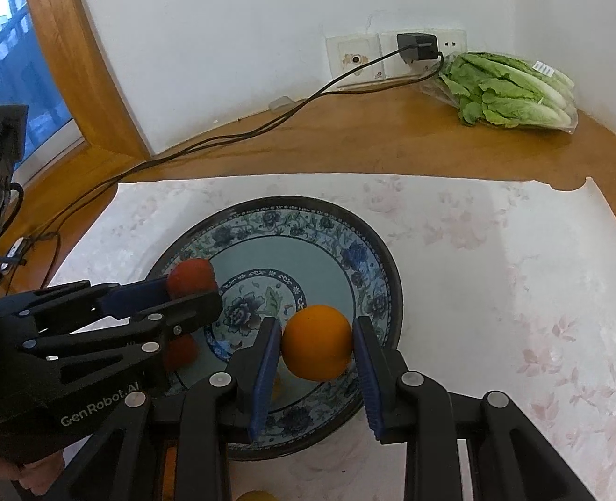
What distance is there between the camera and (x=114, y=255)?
252mm

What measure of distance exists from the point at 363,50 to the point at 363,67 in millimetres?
30

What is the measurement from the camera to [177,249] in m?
0.204

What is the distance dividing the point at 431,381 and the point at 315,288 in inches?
4.06

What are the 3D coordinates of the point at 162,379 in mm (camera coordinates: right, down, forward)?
(-52, 46, 86)

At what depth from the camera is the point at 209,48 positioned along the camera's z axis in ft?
1.082

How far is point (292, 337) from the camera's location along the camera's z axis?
11.4 cm

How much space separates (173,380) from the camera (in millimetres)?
145

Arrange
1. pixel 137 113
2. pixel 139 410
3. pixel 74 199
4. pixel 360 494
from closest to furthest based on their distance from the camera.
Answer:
1. pixel 139 410
2. pixel 360 494
3. pixel 137 113
4. pixel 74 199

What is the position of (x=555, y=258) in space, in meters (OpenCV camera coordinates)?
(0.167, 0.005, 0.141)

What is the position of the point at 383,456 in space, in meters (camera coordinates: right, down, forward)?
(0.035, 0.096, 0.106)

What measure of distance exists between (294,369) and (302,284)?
0.067 metres

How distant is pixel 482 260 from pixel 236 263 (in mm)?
165

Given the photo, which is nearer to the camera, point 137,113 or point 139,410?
point 139,410

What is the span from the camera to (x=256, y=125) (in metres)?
0.390

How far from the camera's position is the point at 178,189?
12.33 inches

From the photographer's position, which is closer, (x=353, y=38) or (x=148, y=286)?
(x=148, y=286)

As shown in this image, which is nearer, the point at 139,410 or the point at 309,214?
the point at 139,410

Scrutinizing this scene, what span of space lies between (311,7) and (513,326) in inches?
18.03

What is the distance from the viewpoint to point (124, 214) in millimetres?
305

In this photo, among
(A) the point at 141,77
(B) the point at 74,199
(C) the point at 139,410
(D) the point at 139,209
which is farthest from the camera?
(B) the point at 74,199

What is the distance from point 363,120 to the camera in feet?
1.077

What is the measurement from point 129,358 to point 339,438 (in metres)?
0.100
